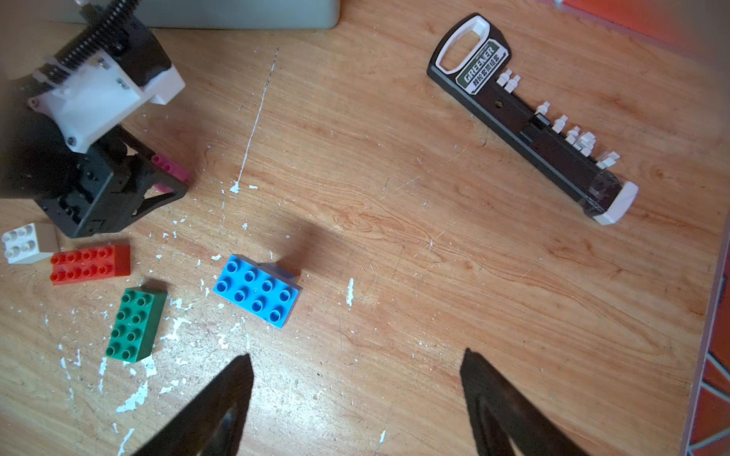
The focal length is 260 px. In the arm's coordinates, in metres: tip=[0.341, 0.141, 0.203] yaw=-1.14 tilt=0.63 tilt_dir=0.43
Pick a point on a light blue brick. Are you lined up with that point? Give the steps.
Light blue brick: pixel (262, 288)
Going straight down, the gripper lands at: (359, 302)
Error right in the image ≈ -0.077 m
Error up in the image ≈ 0.019 m
Image right, in the arm's axes = (cos(yaw), sin(yaw)) = (cos(-1.14), sin(-1.14)) = (0.418, -0.909)
Image up, in the arm's axes = (-sin(yaw), cos(yaw)) = (0.909, 0.418)
Move = error right * image right + error up * image up = -0.077 * (0.418, -0.909) + 0.019 * (0.909, 0.418) = (-0.015, 0.078) m
Goal = tip + move = (0.341, 0.141) + (-0.015, 0.078) = (0.326, 0.219) m
Distance to move = sqrt((-0.015)^2 + 0.078^2) = 0.079 m
Lined up (within 0.02 m)? 0.079 >= 0.02, so no
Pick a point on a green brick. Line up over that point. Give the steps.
Green brick: pixel (143, 301)
Going straight down, the gripper lands at: (359, 302)
Error right in the image ≈ -0.221 m
Error up in the image ≈ 0.001 m
Image right, in the arm's axes = (cos(yaw), sin(yaw)) = (cos(-1.14), sin(-1.14)) = (0.418, -0.909)
Image up, in the arm's axes = (-sin(yaw), cos(yaw)) = (0.909, 0.418)
Move = error right * image right + error up * image up = -0.221 * (0.418, -0.909) + 0.001 * (0.909, 0.418) = (-0.091, 0.201) m
Goal = tip + move = (0.341, 0.141) + (-0.091, 0.201) = (0.250, 0.342) m
Distance to move = sqrt((-0.091)^2 + 0.201^2) = 0.221 m
Lined up already (within 0.02 m)? 0.221 >= 0.02, so no
